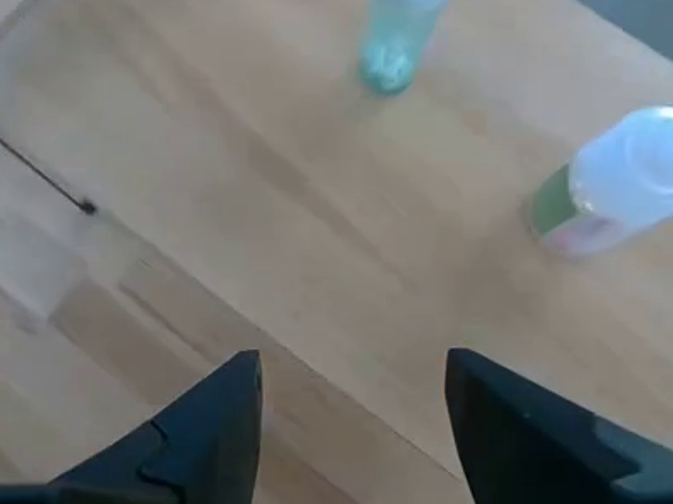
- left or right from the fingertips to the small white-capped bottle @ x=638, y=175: Right.
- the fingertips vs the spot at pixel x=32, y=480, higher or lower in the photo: Higher.
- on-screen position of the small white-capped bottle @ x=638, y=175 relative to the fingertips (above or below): Above.
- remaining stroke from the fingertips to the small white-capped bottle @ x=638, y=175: 0.062 m.
